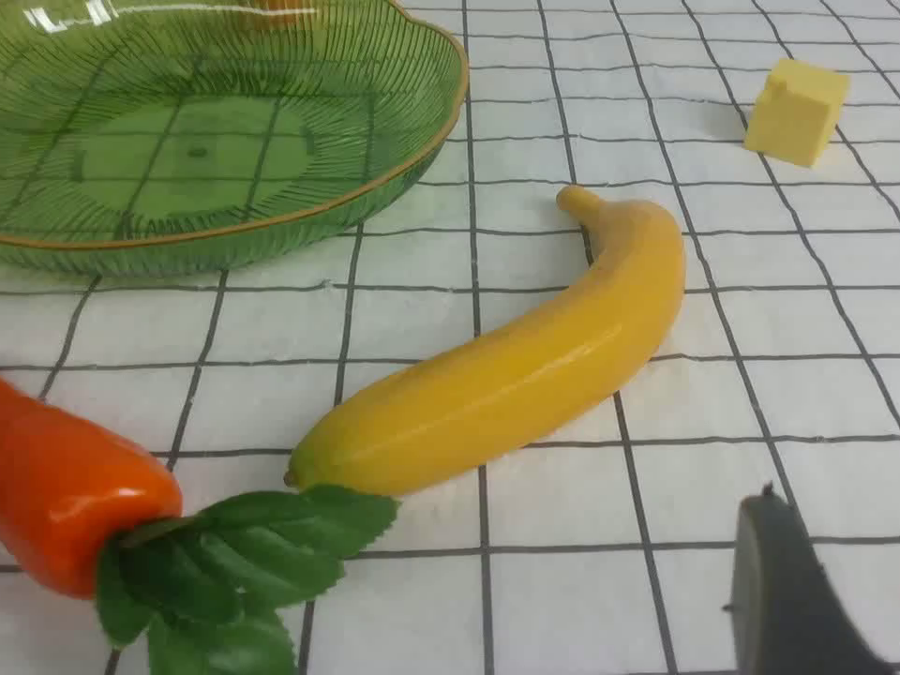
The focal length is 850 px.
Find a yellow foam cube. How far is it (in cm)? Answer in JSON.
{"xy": [798, 104], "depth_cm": 40.0}
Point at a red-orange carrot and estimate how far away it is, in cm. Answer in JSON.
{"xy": [65, 484], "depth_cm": 21.4}
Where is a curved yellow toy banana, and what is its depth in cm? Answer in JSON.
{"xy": [482, 399], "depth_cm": 25.1}
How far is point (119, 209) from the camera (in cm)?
36.8
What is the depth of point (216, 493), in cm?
26.3
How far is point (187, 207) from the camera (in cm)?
37.2
